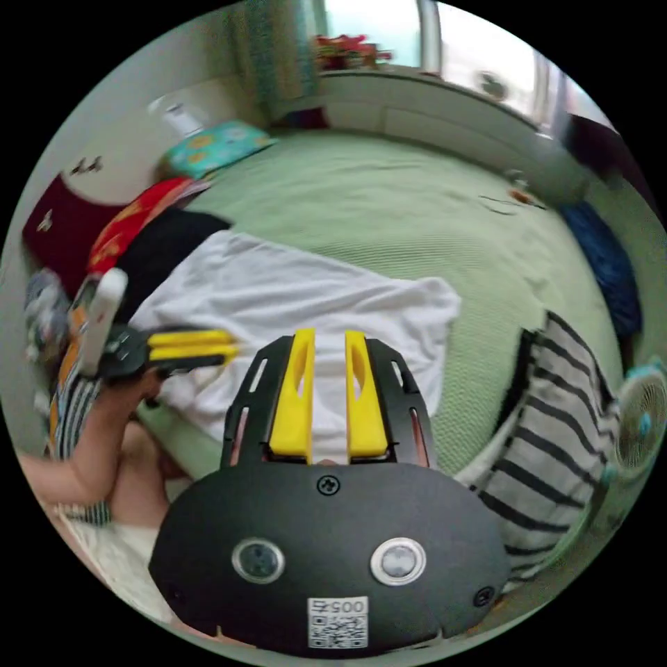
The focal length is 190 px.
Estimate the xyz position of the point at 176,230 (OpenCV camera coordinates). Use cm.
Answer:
(-50.0, -33.8, 43.9)

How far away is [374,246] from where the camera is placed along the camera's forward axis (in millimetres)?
411

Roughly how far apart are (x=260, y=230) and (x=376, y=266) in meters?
0.33

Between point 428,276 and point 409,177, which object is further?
point 409,177

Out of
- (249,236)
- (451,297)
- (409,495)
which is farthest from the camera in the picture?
(249,236)

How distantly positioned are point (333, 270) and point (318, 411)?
273 mm

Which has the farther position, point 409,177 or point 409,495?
point 409,177

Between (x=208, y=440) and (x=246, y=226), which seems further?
(x=246, y=226)

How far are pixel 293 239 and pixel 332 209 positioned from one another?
161 mm

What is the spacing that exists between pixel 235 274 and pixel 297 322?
0.664 ft

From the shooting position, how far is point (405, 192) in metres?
0.52

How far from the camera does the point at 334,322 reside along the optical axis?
355mm

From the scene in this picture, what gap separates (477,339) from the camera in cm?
31.8

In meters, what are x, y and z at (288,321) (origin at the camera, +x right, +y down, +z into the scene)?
(-0.085, -0.029, 0.350)

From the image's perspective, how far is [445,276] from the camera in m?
0.38

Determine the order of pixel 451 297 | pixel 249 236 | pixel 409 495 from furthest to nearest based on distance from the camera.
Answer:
1. pixel 249 236
2. pixel 451 297
3. pixel 409 495

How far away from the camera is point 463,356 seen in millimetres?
309

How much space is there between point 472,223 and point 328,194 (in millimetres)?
467

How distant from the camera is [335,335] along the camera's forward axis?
1.132 ft

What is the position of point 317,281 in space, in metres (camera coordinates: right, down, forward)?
(-0.034, -0.114, 0.384)

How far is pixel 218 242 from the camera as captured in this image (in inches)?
17.86

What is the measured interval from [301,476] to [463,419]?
33.4cm

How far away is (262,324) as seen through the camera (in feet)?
1.11
